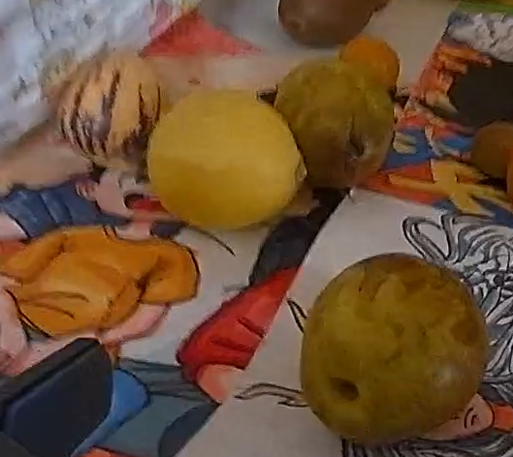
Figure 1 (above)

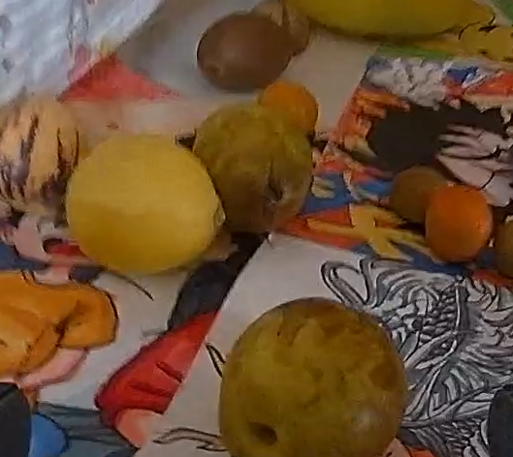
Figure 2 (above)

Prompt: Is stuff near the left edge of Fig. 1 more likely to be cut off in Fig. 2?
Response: yes

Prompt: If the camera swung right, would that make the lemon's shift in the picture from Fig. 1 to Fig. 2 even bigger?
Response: yes

